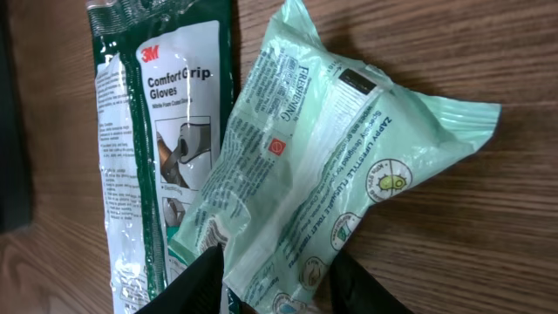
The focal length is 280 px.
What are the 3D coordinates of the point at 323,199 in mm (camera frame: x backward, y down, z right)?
(-95, 14, 16)

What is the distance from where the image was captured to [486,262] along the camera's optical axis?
9.4 centimetres

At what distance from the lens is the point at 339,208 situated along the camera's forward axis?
9.2cm

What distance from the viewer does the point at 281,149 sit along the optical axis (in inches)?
4.24

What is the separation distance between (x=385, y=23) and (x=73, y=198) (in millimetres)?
315

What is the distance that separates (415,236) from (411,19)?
79 mm

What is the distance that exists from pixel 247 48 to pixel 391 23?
6.8 cm

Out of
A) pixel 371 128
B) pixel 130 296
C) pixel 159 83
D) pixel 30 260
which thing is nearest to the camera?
pixel 371 128

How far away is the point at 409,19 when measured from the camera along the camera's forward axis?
9.9cm

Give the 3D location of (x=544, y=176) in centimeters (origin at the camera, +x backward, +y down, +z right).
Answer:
(-8.4, 0.6, 8.0)

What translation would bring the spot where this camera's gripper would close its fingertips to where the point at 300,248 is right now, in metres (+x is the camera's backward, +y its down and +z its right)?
(-0.006, -0.002, 0.009)

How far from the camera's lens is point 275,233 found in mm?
107

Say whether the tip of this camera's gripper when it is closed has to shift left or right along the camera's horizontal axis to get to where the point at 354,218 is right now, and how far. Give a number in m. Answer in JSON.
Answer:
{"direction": "right", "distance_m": 0.025}

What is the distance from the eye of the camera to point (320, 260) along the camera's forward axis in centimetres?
9.6

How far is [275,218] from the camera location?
0.107 m

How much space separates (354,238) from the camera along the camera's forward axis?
0.392 ft

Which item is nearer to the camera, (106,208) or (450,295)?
(450,295)

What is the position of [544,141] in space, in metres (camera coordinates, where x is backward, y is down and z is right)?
(-0.083, -0.004, 0.080)

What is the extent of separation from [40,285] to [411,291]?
0.472m

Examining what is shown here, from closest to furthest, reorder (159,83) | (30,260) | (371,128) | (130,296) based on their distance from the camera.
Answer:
(371,128)
(159,83)
(130,296)
(30,260)

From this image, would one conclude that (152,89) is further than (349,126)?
Yes

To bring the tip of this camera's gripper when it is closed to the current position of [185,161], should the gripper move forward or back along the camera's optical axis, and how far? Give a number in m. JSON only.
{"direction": "forward", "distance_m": 0.059}

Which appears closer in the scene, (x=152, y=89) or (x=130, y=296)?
(x=152, y=89)

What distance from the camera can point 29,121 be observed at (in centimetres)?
32.7

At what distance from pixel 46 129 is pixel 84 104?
3.85 inches

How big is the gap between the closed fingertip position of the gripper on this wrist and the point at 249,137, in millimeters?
48

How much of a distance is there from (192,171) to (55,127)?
23.0 cm
